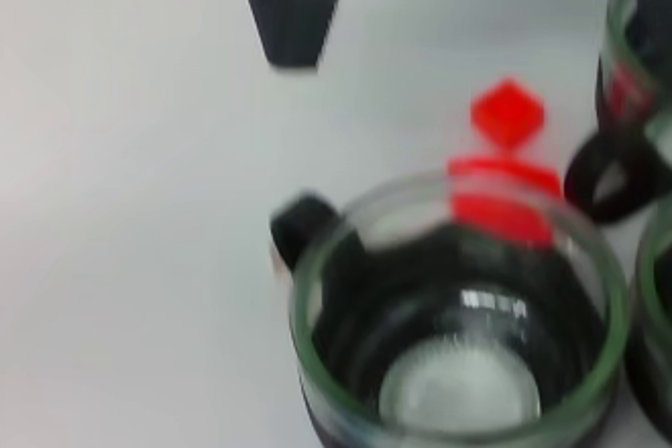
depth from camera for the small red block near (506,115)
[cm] 36.3 centimeters
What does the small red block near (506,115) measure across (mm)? 18 millimeters
